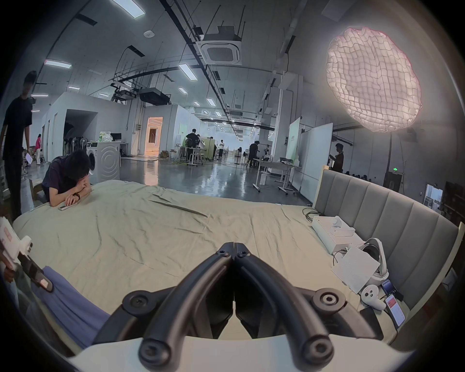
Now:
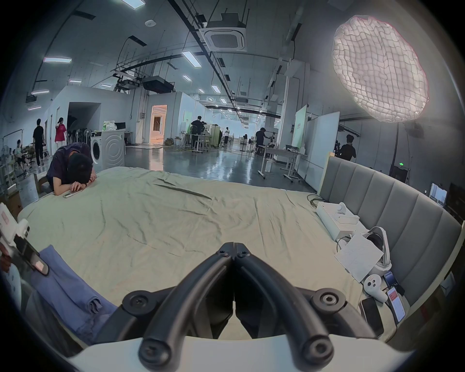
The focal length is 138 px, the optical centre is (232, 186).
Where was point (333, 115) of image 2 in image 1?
[327, 126]
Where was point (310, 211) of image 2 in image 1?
[305, 225]
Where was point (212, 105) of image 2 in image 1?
[207, 118]
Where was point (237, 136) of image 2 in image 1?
[232, 149]
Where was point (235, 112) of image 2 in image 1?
[229, 124]
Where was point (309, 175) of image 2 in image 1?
[304, 187]
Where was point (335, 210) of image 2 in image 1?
[330, 224]
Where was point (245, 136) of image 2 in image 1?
[240, 149]
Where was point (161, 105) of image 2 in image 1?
[157, 117]
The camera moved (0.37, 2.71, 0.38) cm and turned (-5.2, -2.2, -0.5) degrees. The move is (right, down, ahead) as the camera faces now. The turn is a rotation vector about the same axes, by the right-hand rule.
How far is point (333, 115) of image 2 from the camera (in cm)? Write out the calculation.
Match in image 1: (327, 126)
Lens distortion: too large to triangulate
Depth ≈ 208.1 cm
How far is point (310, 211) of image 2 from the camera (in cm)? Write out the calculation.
Match in image 1: (305, 225)
Lens distortion: too large to triangulate
Depth ≈ 74.8 cm
